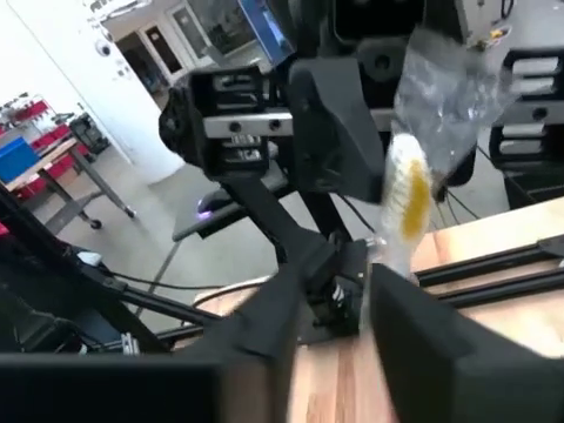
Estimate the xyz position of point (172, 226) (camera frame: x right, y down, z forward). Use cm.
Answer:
(-97.3, 13.0, 341.8)

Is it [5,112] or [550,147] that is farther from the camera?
[5,112]

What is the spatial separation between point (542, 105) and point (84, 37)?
4.695 metres

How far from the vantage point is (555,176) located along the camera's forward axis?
156.4 cm

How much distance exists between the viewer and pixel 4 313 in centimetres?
77.9

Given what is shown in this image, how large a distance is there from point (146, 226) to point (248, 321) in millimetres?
3850

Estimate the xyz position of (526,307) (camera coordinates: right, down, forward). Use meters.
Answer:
(0.327, 0.128, 0.489)

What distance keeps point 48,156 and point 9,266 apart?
7.851 feet

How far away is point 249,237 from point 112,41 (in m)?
2.932

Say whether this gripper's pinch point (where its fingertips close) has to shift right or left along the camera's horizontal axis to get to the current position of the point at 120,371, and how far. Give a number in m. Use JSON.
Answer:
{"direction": "left", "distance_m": 0.030}

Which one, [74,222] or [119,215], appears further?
[74,222]

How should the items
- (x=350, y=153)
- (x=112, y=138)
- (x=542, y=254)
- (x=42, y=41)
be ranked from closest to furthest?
(x=350, y=153) < (x=542, y=254) < (x=42, y=41) < (x=112, y=138)

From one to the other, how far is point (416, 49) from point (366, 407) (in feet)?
1.556

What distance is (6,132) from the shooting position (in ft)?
15.369

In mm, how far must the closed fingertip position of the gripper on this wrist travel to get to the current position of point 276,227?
442

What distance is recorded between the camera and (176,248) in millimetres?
3037

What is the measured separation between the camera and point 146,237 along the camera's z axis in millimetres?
3489

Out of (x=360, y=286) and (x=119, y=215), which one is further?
(x=119, y=215)

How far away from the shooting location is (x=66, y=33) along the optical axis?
387.4 cm

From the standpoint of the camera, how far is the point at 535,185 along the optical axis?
160.6cm

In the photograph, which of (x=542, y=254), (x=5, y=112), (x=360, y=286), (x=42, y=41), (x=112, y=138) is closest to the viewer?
(x=542, y=254)

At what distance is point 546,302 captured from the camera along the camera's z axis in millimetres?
480

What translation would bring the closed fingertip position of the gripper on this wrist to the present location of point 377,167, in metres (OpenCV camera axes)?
(0.015, -0.033, 0.011)

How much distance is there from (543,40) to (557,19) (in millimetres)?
447

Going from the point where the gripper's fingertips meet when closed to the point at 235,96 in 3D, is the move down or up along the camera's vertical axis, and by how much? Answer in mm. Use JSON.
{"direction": "up", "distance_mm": 77}

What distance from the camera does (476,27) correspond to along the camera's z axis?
3627mm

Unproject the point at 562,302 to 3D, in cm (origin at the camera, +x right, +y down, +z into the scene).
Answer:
(36.1, 11.7, 47.0)
